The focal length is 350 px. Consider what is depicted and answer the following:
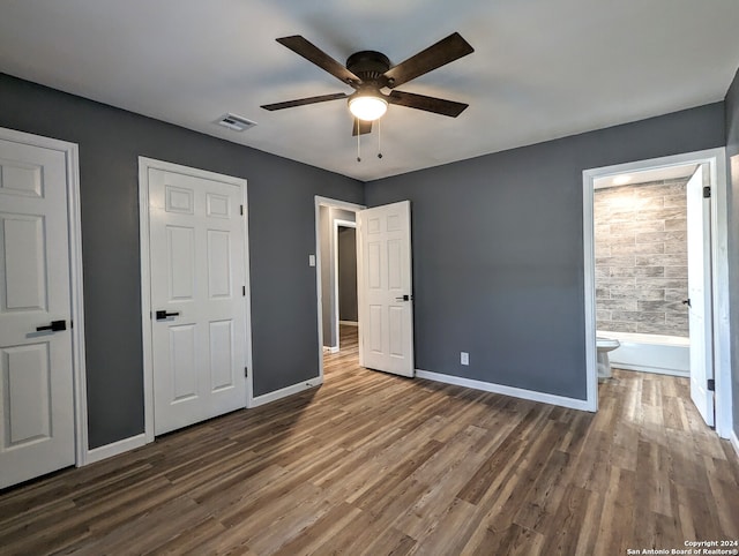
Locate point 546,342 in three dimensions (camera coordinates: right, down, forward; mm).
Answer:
(1704, 616, 3361)

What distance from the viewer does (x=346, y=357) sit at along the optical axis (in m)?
5.31

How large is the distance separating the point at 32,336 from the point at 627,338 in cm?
598

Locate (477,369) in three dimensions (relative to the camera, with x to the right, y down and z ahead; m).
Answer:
(1.18, 1.00, 3.81)

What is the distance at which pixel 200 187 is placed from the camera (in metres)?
2.99

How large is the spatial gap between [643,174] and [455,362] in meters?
3.26

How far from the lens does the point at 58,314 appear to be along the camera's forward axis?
2.28m

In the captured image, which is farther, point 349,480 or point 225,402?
point 225,402

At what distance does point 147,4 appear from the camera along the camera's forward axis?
1587 millimetres

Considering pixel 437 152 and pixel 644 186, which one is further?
pixel 644 186

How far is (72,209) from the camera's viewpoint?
2326 millimetres

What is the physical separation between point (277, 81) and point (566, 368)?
3364 millimetres

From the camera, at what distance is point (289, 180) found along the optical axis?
3.74 metres

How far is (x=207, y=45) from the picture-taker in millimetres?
1882

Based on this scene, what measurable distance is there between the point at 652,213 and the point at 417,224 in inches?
125

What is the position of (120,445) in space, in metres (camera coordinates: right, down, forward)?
(-1.80, 1.22, 2.53)

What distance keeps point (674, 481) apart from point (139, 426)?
3593mm

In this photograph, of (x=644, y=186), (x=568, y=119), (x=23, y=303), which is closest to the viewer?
(x=23, y=303)

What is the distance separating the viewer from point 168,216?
2797 millimetres

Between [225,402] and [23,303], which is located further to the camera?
[225,402]

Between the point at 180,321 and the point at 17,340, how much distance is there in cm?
95

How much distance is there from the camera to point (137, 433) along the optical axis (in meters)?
2.62

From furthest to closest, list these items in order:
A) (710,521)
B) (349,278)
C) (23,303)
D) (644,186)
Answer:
(349,278), (644,186), (23,303), (710,521)
